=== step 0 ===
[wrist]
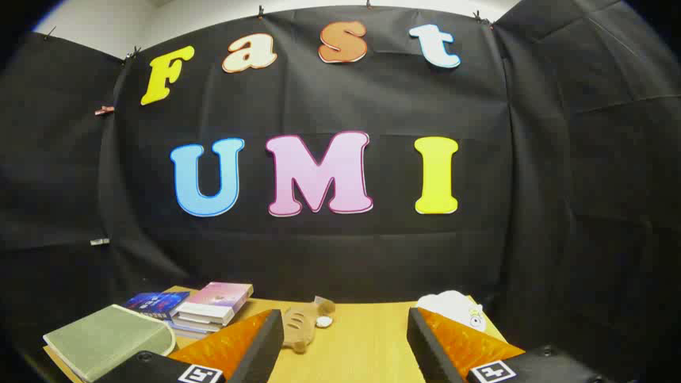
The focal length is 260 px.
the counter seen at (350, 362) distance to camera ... 17 inches
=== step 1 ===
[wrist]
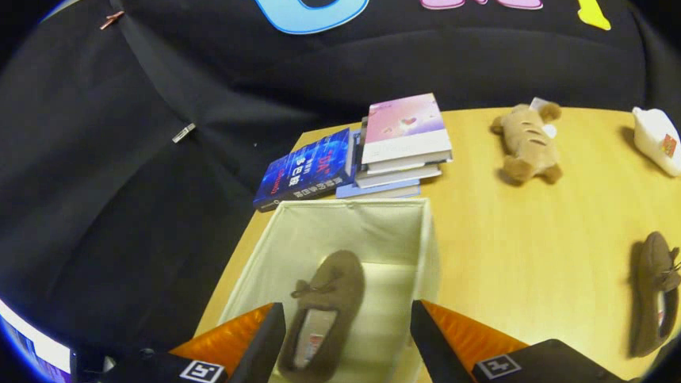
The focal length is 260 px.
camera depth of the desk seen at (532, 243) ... 12 inches
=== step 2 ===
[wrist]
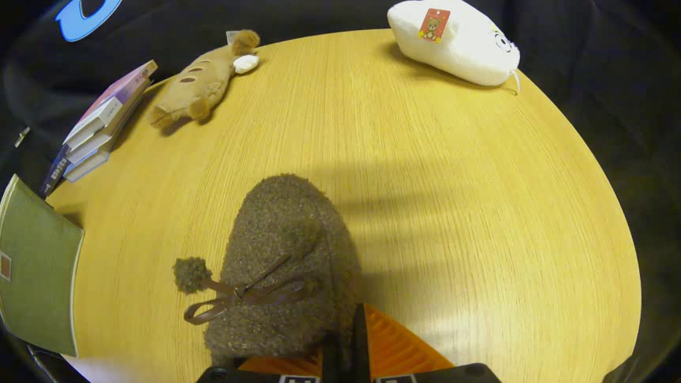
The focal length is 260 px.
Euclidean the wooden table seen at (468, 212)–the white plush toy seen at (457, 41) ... 9 inches
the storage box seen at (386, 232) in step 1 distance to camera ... 12 inches
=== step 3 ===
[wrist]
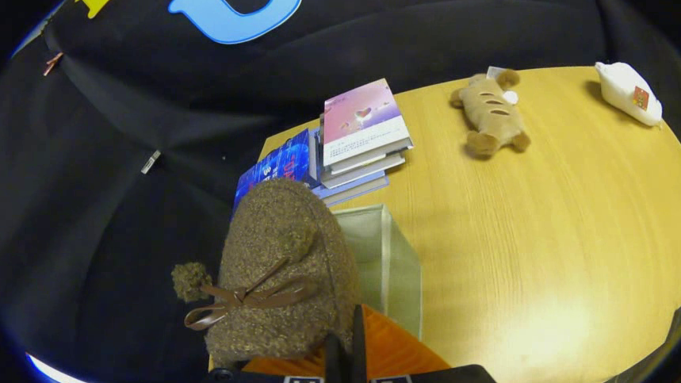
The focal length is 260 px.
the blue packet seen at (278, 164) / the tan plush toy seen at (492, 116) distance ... 18 inches
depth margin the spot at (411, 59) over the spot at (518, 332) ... 15 inches
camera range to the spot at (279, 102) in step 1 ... 31 inches
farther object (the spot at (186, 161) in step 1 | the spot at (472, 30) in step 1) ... the spot at (186, 161) in step 1
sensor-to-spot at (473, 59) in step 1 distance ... 21 inches
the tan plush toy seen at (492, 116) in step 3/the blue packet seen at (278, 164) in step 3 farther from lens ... the blue packet
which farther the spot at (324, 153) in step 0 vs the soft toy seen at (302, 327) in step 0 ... the spot at (324, 153) in step 0
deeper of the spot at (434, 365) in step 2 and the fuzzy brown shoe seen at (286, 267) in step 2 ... the fuzzy brown shoe seen at (286, 267) in step 2
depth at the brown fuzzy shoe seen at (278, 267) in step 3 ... 5 inches
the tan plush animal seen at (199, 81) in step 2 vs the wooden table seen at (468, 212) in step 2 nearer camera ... the wooden table
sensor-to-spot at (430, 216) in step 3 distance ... 16 inches
